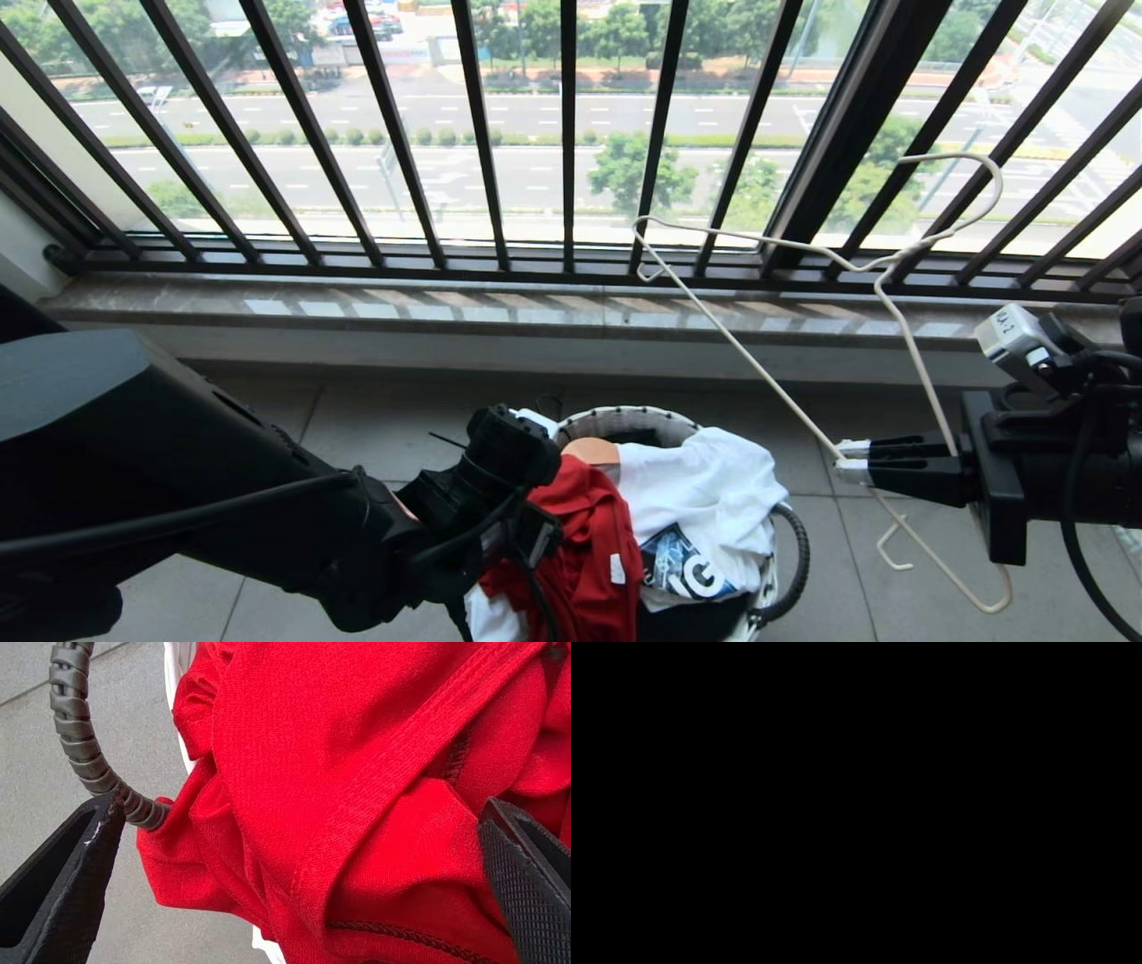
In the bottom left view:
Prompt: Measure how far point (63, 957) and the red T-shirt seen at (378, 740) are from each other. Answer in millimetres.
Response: 109

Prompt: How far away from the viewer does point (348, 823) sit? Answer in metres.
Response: 0.149

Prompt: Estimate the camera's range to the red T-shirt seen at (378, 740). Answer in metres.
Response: 0.154

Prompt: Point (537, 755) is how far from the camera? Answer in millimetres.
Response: 161

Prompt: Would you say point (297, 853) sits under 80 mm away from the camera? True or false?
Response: false

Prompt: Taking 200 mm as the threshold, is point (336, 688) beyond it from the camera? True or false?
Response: false

